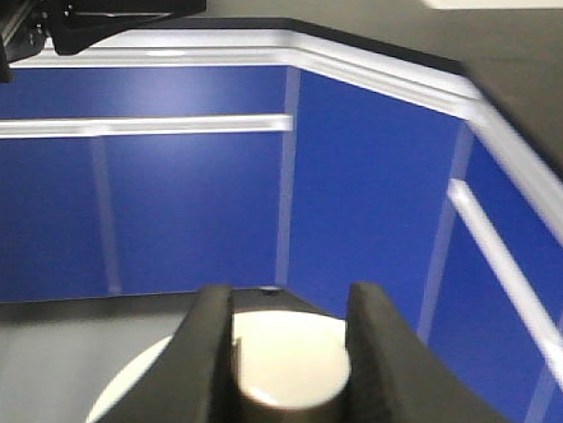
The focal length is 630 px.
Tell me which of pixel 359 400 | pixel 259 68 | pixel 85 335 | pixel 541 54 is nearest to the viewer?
pixel 359 400

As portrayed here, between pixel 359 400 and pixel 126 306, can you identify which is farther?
pixel 126 306

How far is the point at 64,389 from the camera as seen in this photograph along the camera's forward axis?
139.8 cm

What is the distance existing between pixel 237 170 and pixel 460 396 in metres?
1.281

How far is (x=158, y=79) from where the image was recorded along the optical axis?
4.008 feet

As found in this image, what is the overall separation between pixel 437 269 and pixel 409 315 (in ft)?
0.517

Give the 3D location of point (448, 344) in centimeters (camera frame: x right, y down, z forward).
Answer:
(29.6, 23.5, 113.4)

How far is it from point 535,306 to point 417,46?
460 millimetres

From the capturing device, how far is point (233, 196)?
1391 millimetres

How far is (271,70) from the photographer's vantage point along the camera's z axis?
1.231 meters

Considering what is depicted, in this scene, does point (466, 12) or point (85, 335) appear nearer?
point (466, 12)

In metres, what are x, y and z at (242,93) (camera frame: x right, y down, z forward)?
(-0.078, -0.237, 1.254)

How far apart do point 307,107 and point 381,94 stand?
18.4cm

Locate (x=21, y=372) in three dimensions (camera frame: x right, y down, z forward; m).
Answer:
(-0.577, 0.356, 1.434)

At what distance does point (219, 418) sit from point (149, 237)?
53.77 inches

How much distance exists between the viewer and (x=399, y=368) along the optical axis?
9.0 centimetres

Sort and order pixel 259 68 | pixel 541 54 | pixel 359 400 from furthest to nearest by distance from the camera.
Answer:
pixel 259 68 > pixel 541 54 > pixel 359 400

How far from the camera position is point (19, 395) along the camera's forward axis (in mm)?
1380

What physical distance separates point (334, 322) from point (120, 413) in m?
0.056

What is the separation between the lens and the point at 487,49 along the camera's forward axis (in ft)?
3.365

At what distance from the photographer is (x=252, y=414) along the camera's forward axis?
0.105m

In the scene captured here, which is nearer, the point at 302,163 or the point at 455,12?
the point at 455,12

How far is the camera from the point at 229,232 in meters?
1.446
